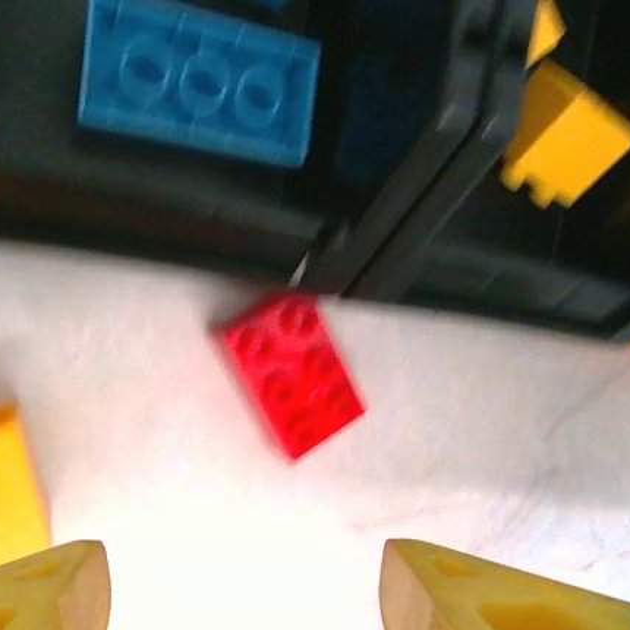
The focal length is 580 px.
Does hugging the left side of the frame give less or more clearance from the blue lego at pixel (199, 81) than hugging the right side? less
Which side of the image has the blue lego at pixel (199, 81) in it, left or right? left
